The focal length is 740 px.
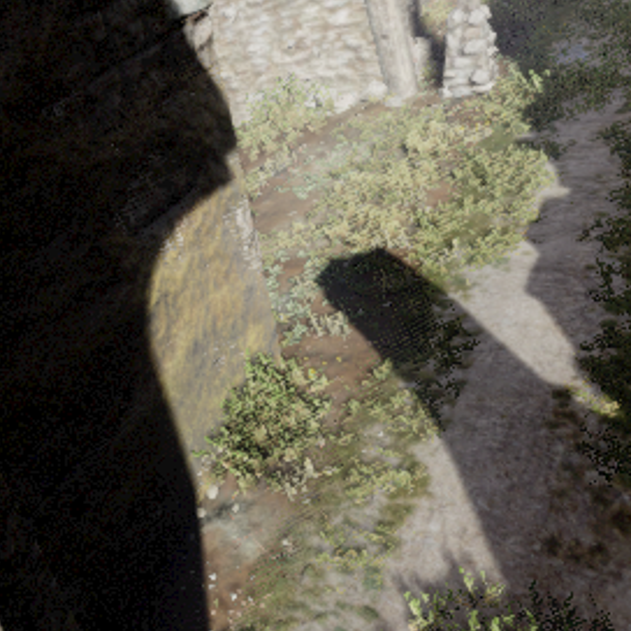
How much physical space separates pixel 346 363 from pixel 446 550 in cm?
263

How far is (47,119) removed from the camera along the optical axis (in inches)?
189

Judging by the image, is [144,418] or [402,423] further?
[402,423]

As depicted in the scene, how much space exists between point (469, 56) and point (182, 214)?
7.65 m

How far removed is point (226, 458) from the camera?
7.06 metres

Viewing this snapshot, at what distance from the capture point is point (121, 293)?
5.70 meters

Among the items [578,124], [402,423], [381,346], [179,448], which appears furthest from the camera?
[578,124]

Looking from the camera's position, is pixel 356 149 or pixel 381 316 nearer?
pixel 381 316

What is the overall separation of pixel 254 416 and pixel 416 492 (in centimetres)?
201

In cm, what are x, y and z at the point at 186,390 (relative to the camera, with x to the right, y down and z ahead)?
(-121, 69, 667)

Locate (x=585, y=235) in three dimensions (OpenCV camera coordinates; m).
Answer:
(2.93, -0.88, 8.93)

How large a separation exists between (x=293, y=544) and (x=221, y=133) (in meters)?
3.73

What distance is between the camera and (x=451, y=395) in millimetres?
7377

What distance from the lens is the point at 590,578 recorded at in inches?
228

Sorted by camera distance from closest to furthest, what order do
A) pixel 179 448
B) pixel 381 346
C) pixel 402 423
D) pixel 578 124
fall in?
pixel 179 448 → pixel 402 423 → pixel 381 346 → pixel 578 124

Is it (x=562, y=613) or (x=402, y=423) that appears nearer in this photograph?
(x=562, y=613)

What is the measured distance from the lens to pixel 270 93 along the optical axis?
12.6 m

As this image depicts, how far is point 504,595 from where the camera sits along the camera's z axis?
19.0ft

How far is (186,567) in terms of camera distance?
6.55m

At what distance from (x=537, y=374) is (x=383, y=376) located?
4.77ft

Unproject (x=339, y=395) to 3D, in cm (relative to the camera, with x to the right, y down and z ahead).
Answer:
(20, 84, 788)

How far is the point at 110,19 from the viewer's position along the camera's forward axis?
5262 millimetres

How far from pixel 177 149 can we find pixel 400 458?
3384 millimetres
